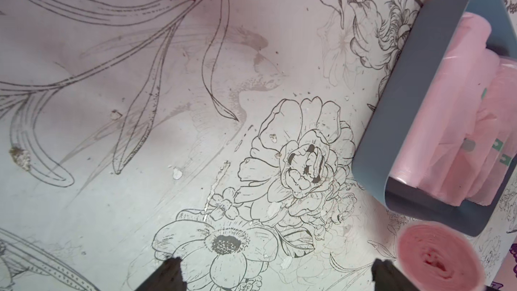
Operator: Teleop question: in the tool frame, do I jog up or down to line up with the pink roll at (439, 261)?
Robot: Down.
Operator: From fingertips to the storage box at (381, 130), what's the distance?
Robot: 14.7 cm.
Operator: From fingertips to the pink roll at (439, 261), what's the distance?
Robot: 14.3 cm.
